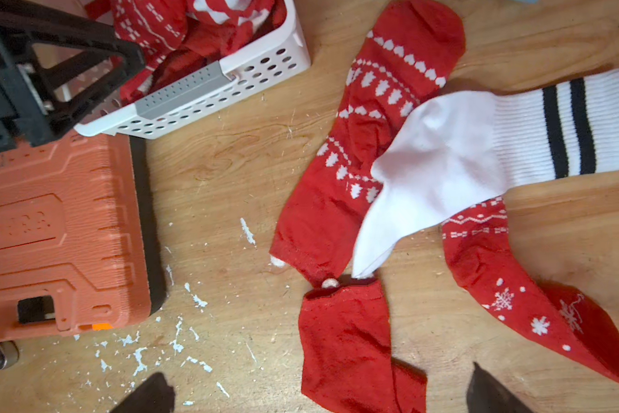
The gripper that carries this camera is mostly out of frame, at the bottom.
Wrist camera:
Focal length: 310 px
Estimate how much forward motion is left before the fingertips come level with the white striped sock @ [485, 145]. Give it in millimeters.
182 mm
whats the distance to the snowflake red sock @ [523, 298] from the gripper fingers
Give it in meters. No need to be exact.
0.19 m
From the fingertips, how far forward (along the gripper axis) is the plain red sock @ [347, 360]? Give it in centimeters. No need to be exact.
13 cm
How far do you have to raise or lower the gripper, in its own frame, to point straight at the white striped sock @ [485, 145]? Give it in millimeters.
22 mm up
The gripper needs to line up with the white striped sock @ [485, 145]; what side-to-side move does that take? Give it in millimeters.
132 mm right
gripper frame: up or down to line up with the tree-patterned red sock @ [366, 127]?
Up
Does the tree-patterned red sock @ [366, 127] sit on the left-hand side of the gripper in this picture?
No
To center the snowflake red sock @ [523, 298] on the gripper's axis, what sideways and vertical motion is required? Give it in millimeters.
141 mm right; 58 mm down
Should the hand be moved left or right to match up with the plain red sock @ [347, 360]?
Right
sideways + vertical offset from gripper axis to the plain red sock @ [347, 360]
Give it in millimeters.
23 mm right; 151 mm down
